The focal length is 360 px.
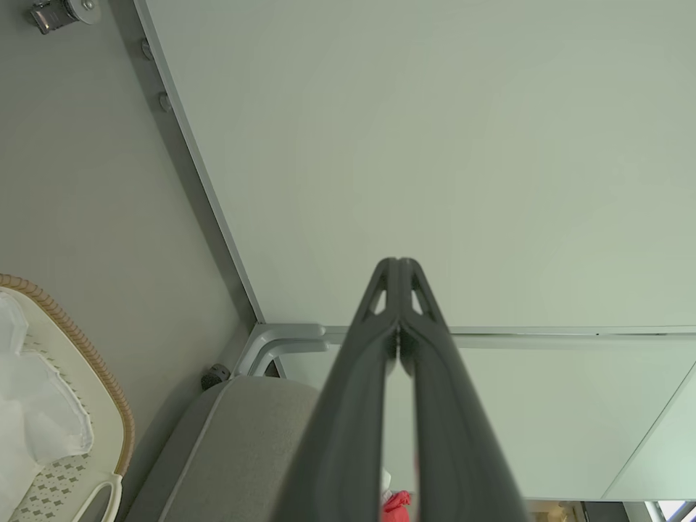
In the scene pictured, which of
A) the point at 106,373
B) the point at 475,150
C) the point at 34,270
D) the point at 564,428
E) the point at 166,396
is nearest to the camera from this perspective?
the point at 106,373

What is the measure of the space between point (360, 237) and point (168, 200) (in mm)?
415

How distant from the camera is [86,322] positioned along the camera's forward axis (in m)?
0.581

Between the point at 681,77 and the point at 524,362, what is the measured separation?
0.616 m

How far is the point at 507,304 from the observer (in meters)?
0.748

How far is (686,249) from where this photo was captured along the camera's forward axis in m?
0.585

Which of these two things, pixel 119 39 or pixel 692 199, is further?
pixel 119 39

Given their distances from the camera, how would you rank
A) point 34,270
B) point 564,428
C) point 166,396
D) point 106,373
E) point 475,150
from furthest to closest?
point 564,428 → point 166,396 → point 475,150 → point 34,270 → point 106,373

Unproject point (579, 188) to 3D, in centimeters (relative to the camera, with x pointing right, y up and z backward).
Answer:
(42.4, 13.6, -59.4)

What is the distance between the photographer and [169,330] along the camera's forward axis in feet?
2.490

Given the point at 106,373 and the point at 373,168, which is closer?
the point at 106,373

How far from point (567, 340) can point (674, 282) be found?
24.5cm

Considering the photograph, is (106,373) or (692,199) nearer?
(106,373)

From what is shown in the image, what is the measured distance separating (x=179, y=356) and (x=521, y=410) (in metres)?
0.856

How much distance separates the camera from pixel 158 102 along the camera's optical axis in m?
0.726

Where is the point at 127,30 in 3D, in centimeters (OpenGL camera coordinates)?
(-39.0, 41.1, -65.7)

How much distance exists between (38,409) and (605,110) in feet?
2.882

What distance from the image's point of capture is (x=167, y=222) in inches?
30.61

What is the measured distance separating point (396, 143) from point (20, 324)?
23.03 inches

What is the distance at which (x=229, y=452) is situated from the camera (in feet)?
2.174

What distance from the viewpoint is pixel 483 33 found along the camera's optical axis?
21.16 inches

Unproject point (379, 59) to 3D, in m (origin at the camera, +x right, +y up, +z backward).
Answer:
(0.055, 0.339, -0.591)

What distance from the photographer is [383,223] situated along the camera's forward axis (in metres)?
0.750
